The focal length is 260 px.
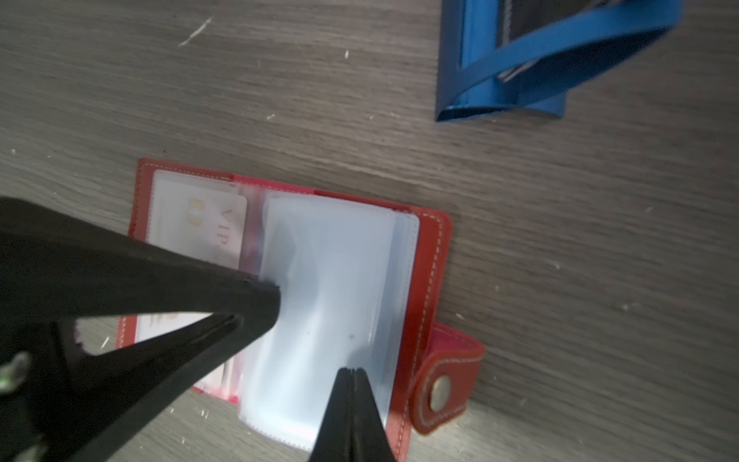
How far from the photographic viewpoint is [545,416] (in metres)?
0.09

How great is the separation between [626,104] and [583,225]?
0.04 m

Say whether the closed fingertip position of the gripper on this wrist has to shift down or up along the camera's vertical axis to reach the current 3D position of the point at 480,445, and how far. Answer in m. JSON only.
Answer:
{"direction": "down", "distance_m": 0.027}

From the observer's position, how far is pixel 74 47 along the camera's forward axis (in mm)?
151

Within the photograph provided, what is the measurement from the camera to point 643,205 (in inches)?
3.30

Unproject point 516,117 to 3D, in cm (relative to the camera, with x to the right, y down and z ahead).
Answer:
(5.7, -3.8, 9.2)

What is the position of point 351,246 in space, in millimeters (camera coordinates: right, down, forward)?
(-1, 5, 86)

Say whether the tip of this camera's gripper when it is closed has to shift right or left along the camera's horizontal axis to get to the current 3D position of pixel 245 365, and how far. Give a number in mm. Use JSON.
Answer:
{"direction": "left", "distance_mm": 42}

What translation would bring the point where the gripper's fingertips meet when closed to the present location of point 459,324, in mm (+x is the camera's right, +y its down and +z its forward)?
(42, -17, 7)

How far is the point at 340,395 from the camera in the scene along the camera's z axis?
0.256 ft

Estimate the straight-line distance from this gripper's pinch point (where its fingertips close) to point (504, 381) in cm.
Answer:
5.7

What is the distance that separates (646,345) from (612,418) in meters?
0.03

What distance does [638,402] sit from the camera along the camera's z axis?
8.6 cm

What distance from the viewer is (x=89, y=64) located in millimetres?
149

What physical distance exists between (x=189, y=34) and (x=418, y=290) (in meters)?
0.16

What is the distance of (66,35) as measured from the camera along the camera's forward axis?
0.15 meters

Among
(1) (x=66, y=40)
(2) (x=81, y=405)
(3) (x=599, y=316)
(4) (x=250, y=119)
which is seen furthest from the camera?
(1) (x=66, y=40)

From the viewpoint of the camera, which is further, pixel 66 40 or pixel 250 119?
pixel 66 40

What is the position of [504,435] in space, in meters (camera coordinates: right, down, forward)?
(0.057, 0.072, 0.098)

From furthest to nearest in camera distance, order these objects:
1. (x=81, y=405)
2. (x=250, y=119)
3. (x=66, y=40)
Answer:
(x=66, y=40)
(x=250, y=119)
(x=81, y=405)

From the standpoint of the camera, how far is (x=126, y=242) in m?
0.06

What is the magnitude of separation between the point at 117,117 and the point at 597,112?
0.732 ft

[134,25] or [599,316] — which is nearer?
[599,316]

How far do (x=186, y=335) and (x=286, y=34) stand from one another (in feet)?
0.39

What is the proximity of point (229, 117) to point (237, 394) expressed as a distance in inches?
4.57

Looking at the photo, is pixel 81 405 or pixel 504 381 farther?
pixel 504 381

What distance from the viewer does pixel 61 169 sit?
0.16 metres
